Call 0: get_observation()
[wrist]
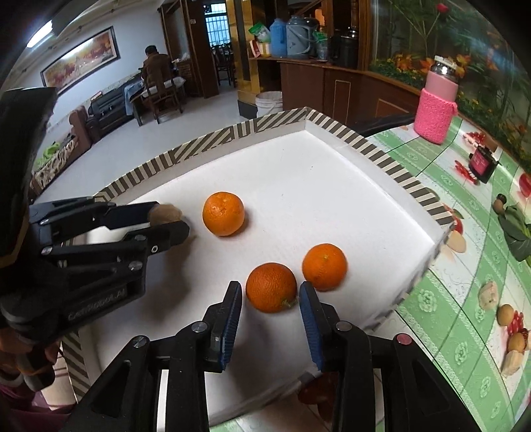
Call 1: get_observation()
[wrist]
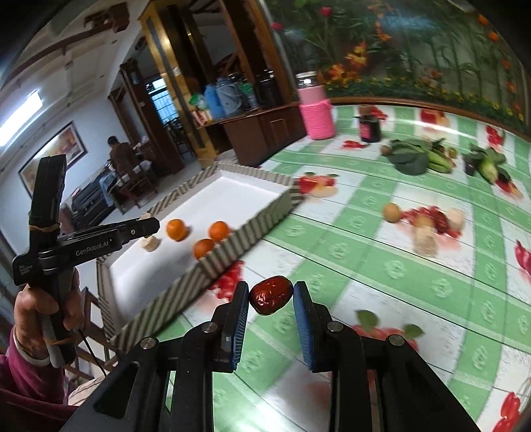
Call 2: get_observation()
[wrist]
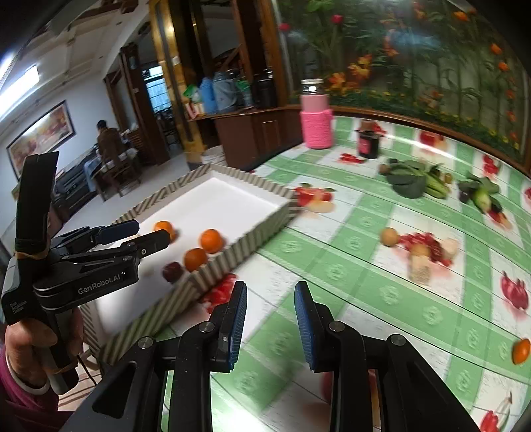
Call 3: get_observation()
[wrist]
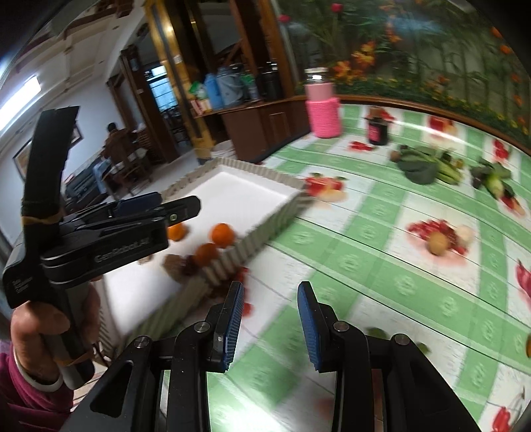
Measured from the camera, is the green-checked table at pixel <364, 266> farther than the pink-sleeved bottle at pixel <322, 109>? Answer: No.
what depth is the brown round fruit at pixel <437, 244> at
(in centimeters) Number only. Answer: 16.9
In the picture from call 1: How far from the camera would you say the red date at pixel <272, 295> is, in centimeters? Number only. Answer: 11.5
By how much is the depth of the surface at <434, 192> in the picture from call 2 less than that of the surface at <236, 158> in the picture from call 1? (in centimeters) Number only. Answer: 158.2
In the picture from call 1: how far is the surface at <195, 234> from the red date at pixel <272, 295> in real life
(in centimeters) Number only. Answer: 23.4
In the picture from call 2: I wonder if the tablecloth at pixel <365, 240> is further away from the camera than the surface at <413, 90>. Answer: No.
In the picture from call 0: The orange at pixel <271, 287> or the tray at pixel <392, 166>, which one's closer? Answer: orange
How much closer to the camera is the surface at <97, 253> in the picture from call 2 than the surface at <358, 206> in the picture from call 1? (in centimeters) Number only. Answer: 14.7
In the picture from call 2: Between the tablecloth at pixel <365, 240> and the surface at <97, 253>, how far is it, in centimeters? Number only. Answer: 29.0
